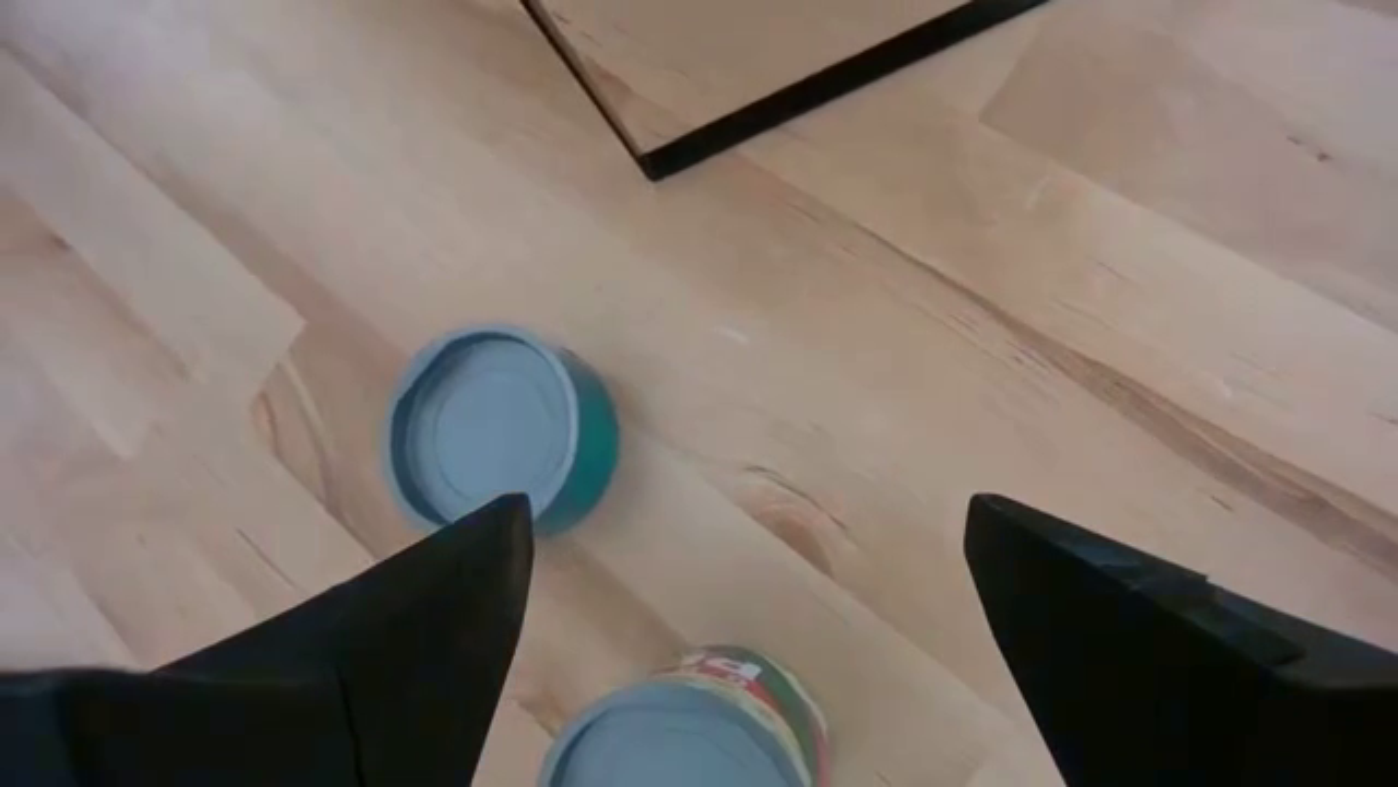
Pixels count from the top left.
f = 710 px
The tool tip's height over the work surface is 4.1 in.
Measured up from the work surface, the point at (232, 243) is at 0.0 in.
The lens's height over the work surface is 8.4 in.
